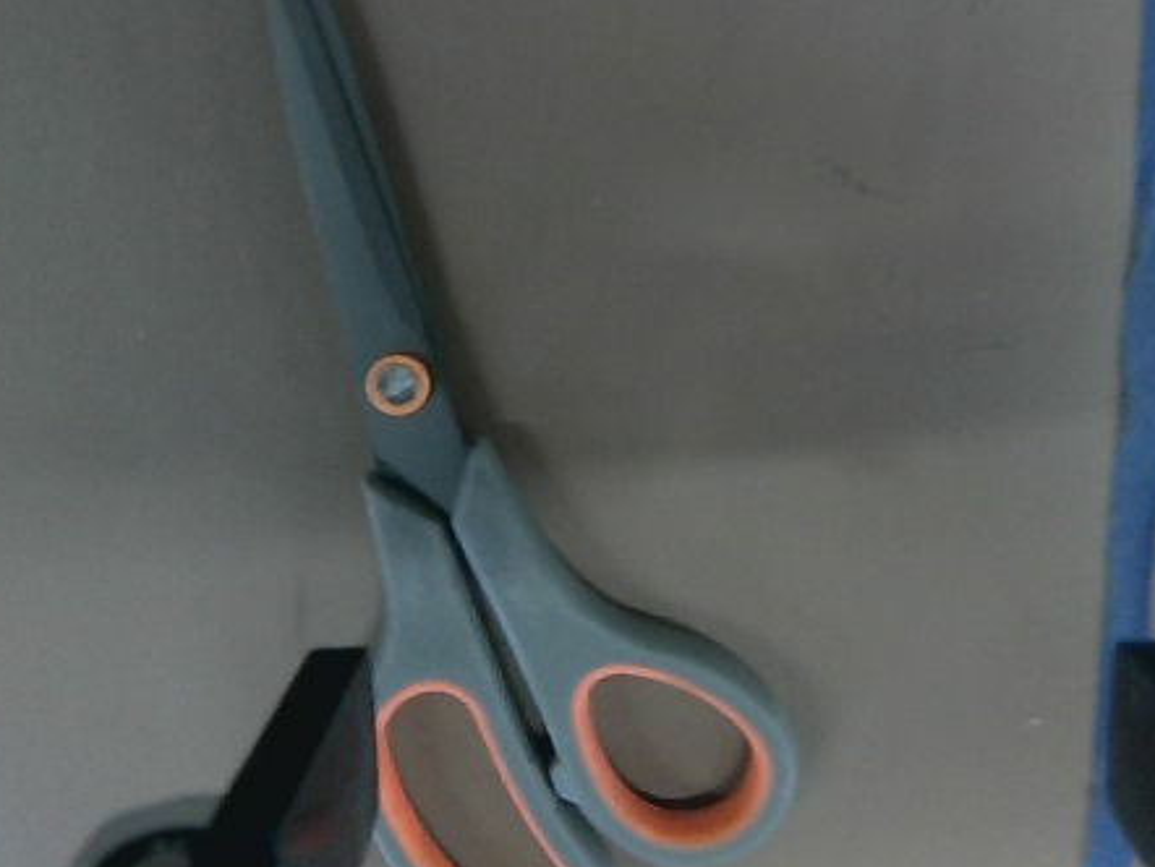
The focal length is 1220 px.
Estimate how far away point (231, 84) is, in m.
0.196
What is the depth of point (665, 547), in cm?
21.7
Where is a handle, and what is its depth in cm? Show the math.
Location: (570, 641)
Edges: (479, 582), (771, 831)
Span in the image = sqrt((771 - 479)^2 + (831 - 582)^2) = 384 px
Physical span ≈ 7.1 cm
Distance from the camera = focal length * physical span / span in the image = 1220 * 7.1 / 384 = 22.6 cm
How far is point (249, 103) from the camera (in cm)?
19.6
